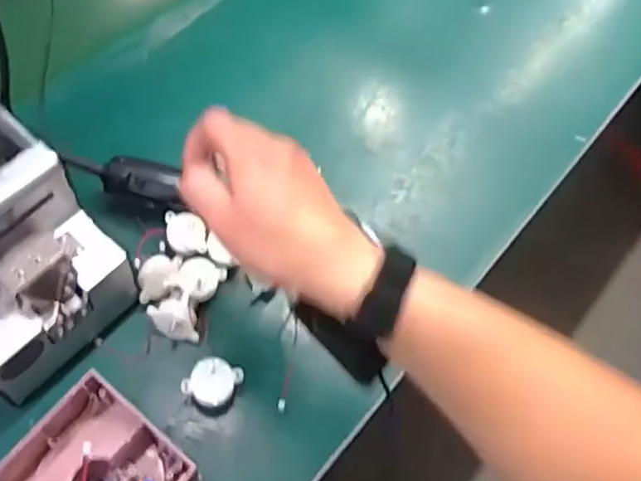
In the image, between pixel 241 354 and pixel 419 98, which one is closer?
pixel 241 354

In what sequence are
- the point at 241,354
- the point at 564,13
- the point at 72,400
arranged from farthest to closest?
the point at 564,13 > the point at 241,354 > the point at 72,400

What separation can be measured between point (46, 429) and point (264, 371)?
16.4 centimetres

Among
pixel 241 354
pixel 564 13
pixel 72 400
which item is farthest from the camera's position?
pixel 564 13

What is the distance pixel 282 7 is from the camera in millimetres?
853

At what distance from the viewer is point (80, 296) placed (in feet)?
1.438

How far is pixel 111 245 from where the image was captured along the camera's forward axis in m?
0.454

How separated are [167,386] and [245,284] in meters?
0.101

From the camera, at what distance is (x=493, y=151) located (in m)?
0.911

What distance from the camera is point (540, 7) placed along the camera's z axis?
85.0 centimetres

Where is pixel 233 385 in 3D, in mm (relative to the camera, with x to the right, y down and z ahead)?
(-66, 105, 474)

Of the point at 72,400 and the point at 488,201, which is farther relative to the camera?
the point at 488,201

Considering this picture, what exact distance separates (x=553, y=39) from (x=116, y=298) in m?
0.670

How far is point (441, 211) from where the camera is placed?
3.057ft

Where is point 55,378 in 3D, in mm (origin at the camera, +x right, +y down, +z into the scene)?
(-208, 108, 486)

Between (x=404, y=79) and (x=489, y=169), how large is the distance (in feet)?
0.570

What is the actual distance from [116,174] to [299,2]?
46.0 cm

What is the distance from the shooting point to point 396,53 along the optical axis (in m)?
0.897

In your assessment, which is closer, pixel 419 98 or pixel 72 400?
pixel 72 400

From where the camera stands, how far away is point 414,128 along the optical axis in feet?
3.028

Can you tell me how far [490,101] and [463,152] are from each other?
0.079m

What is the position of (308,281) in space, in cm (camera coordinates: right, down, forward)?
(-0.8, 2.1, 35.2)

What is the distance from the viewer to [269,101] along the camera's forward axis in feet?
2.949
